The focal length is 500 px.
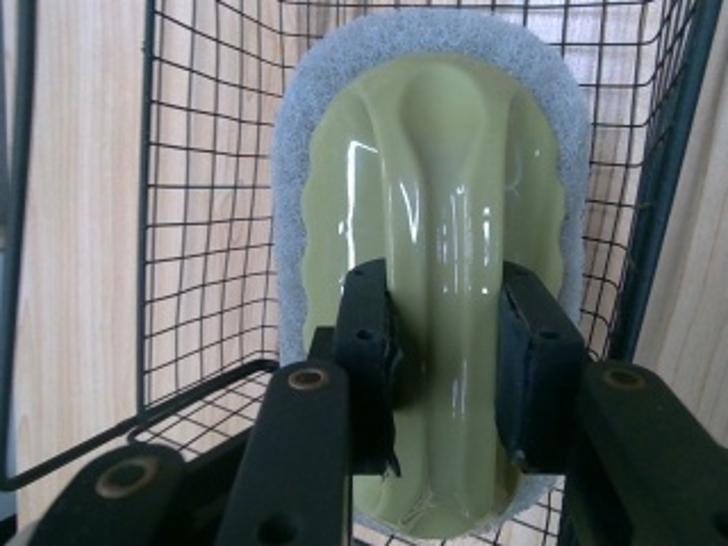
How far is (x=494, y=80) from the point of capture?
0.095 metres

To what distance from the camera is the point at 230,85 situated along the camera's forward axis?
22.1 centimetres

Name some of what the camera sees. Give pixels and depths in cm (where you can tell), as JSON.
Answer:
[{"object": "pale green scrubber", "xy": [440, 217], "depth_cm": 8.9}, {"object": "mesh walls", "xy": [201, 171]}]

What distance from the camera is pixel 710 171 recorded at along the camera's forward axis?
0.155 meters

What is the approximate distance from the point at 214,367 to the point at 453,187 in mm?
211

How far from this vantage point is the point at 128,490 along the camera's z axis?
56mm

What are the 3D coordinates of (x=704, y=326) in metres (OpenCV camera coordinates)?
(0.117, 0.018, 0.163)

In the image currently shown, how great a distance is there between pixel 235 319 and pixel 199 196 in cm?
6.5

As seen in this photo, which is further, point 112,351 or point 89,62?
point 112,351

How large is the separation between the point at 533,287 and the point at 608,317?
10.6 centimetres

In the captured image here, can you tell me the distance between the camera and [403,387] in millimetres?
92

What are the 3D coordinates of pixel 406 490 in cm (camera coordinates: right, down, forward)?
(0.8, 4.1, 9.4)

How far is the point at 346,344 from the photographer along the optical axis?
7.7cm

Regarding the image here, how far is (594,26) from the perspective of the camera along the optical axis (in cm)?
16.4

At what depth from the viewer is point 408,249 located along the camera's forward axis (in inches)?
3.53

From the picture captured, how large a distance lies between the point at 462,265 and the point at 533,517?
160mm

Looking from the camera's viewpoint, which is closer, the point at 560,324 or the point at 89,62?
the point at 560,324
